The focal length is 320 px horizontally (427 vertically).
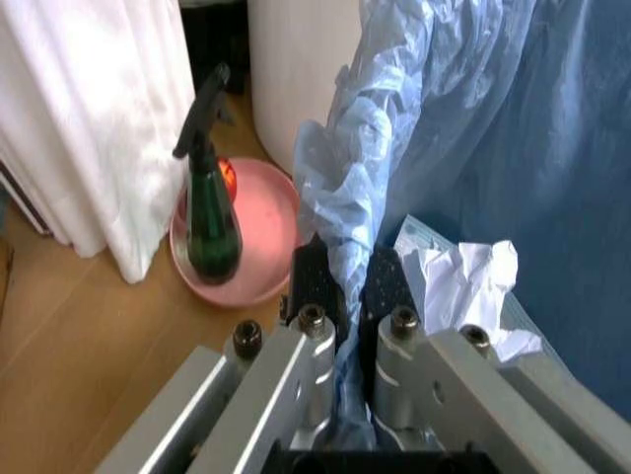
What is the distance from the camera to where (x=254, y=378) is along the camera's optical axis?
0.074m

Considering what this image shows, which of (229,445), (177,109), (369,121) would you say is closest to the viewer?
(229,445)

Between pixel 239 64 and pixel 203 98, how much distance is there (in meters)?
0.399

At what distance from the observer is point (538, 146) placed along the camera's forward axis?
0.194 meters

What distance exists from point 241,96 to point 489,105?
0.565 meters

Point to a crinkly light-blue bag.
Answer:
[463,118]

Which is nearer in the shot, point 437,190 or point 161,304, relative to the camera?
point 437,190

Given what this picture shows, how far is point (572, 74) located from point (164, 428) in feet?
0.724

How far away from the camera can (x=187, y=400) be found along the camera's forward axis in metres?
0.072

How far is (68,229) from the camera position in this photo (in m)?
0.434

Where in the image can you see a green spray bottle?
(210,213)

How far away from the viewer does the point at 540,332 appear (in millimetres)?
230

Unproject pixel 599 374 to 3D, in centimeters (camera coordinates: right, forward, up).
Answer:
(18.5, 20.4, -6.6)

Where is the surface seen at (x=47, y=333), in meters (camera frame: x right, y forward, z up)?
(-0.349, 0.418, -0.094)

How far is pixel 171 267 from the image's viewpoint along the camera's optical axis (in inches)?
19.00

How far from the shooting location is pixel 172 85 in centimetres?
41.3

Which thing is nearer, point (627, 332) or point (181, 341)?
point (627, 332)

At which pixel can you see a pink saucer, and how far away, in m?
[266,236], 0.526 m

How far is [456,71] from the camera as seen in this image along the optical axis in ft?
0.557

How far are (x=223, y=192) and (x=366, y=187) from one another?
319 millimetres
